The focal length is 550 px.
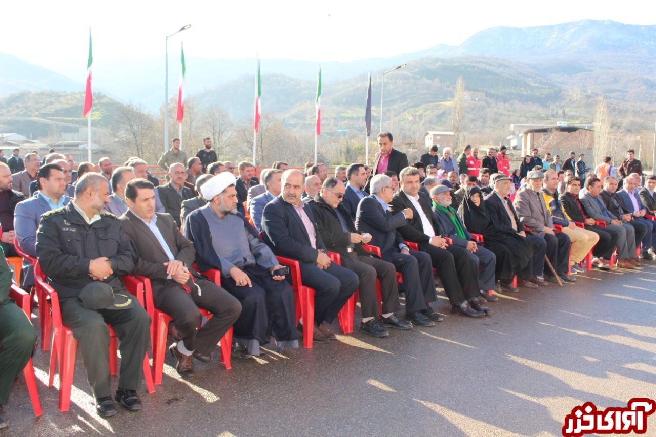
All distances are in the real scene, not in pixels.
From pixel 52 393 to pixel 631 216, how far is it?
30.0 feet

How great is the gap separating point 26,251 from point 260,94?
18.3 m

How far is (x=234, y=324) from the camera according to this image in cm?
455

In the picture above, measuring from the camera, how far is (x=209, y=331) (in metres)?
4.19

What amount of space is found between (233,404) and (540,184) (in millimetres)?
5845

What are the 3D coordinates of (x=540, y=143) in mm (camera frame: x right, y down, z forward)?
(23152, -8211, 59500)

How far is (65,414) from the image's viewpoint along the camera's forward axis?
11.2 feet

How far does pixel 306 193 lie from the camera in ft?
20.7

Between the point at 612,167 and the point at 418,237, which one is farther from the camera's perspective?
the point at 612,167

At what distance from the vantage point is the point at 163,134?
51.1 meters

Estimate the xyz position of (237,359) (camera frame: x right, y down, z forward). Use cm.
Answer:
(-75, 116, 449)

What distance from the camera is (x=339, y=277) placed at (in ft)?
16.8

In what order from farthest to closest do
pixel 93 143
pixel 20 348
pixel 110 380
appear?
1. pixel 93 143
2. pixel 110 380
3. pixel 20 348

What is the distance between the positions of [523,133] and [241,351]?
66070 millimetres

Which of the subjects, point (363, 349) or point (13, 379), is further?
point (363, 349)

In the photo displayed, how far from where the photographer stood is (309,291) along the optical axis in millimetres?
4953

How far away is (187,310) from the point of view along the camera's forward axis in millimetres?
3988

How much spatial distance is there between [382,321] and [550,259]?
3529 millimetres

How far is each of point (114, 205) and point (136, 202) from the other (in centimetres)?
173

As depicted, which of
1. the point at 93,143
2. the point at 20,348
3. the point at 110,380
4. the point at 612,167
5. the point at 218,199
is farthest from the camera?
the point at 93,143

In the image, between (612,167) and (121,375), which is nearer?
(121,375)

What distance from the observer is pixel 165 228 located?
442 cm

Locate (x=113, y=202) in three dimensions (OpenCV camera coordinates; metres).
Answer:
(-2.29, -0.17, 5.81)
